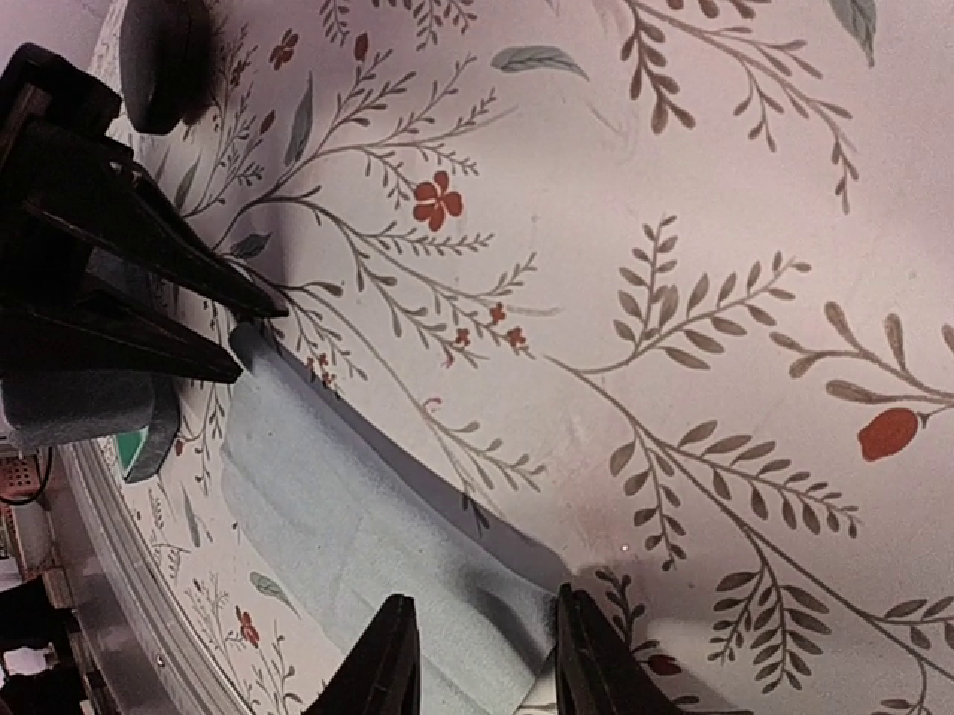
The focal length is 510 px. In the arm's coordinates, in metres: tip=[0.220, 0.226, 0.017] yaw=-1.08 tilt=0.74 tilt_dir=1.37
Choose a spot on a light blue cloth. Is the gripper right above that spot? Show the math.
Light blue cloth: at (346, 535)
Where the gripper would land: (513, 595)
Offset right in the image ≈ -0.054 m
Offset up in the image ≈ 0.003 m
Image right, in the arm's axes = (cos(yaw), sin(yaw)) = (cos(-1.08), sin(-1.08)) = (0.471, -0.882)
Image up, in the arm's axes = (-sin(yaw), cos(yaw)) = (0.882, 0.471)
Move = offset right × image right + offset up × image up = -0.054 × (0.471, -0.882) + 0.003 × (0.882, 0.471) = (-0.023, 0.049) m
Target = tip + move = (0.220, 0.226) + (-0.023, 0.049) = (0.197, 0.275) m
Distance to move = √((-0.023)² + 0.049²) = 0.054 m
Lined up (within 0.02 m)? 0.054 ≥ 0.02, so no
